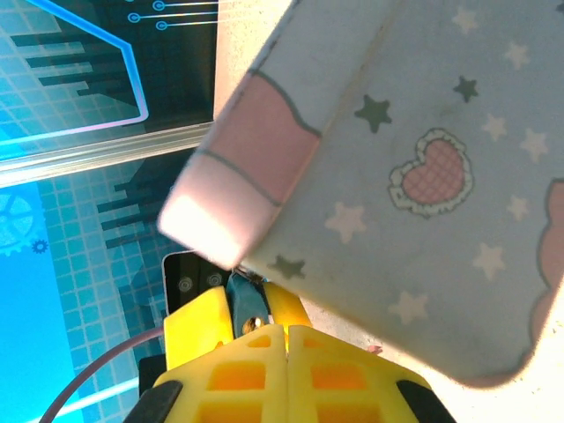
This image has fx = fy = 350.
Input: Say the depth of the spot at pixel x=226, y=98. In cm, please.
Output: Around 64.2 cm
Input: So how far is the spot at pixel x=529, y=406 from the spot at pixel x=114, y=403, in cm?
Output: Around 72.2 cm
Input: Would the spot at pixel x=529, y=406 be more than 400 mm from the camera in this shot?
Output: No
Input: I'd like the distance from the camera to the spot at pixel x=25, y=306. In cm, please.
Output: Around 68.6 cm
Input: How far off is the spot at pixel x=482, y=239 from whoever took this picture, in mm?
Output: Around 70 mm
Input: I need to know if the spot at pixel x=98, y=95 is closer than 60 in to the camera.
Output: Yes
